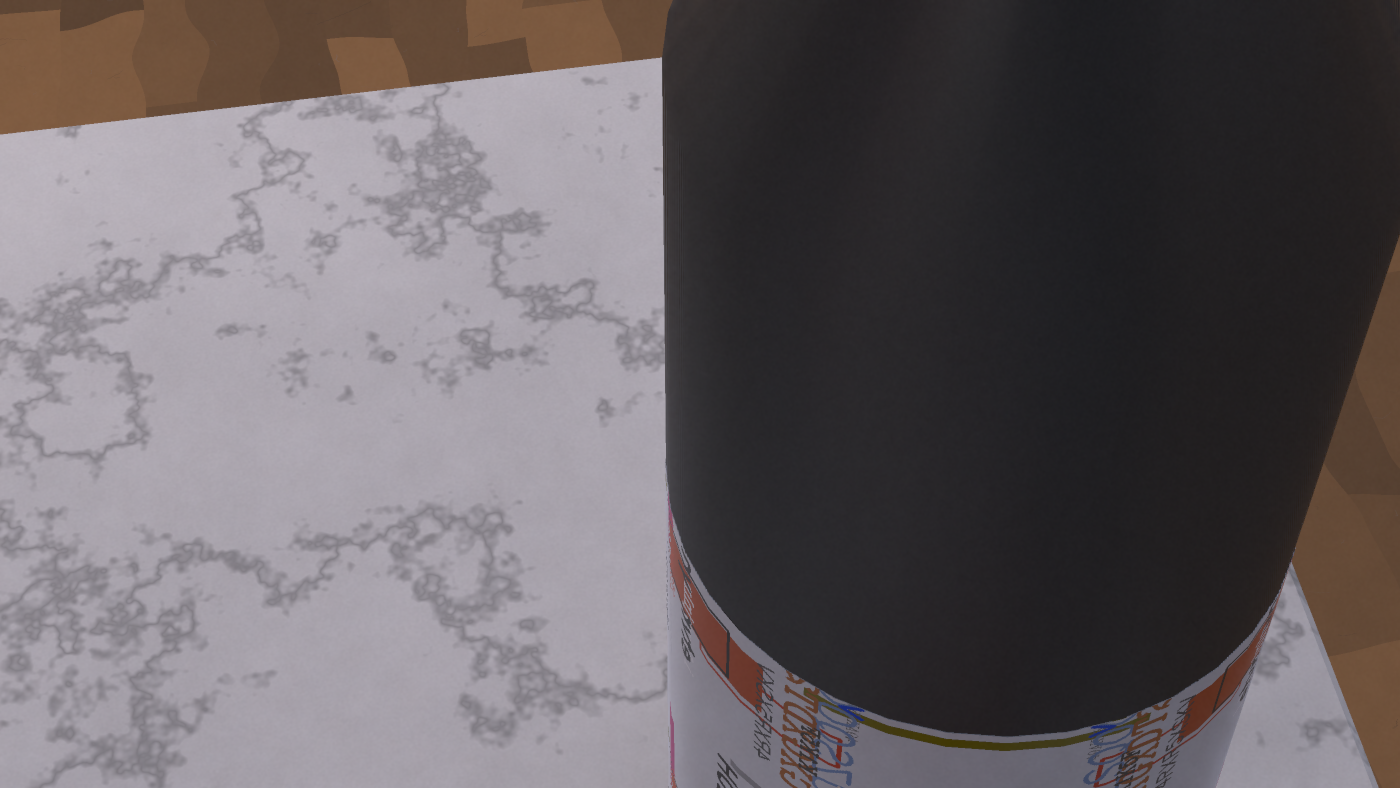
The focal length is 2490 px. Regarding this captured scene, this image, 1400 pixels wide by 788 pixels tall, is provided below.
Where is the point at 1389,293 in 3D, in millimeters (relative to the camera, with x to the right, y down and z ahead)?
(395, -58, 1428)

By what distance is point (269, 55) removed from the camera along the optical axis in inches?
60.82

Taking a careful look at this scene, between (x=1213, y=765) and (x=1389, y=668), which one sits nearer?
(x=1213, y=765)

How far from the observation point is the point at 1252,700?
1.655ft

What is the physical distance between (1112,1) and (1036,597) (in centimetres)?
8.0

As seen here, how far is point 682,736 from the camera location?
0.378 meters

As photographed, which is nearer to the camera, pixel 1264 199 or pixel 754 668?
pixel 1264 199

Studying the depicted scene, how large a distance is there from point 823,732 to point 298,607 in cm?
21.1

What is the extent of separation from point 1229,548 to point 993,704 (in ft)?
0.120

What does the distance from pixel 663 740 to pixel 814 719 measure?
171 millimetres

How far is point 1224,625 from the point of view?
318mm

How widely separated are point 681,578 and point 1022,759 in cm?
5.4

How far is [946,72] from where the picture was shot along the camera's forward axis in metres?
0.251

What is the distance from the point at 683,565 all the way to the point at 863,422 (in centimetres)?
7.0

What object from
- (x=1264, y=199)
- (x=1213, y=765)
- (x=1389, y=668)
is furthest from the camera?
(x=1389, y=668)

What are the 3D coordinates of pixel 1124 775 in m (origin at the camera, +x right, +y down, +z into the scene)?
(0.057, 0.051, 0.336)

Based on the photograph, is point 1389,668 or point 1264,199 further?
point 1389,668

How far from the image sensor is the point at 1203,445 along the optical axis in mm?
277

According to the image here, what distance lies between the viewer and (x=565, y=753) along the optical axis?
0.496 meters

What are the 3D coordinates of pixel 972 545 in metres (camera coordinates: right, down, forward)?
(0.031, 0.018, 0.288)

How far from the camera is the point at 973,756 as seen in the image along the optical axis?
1.065 ft

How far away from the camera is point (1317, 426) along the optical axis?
0.967ft

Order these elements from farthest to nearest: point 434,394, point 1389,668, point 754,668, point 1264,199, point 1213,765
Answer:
point 1389,668 → point 434,394 → point 1213,765 → point 754,668 → point 1264,199
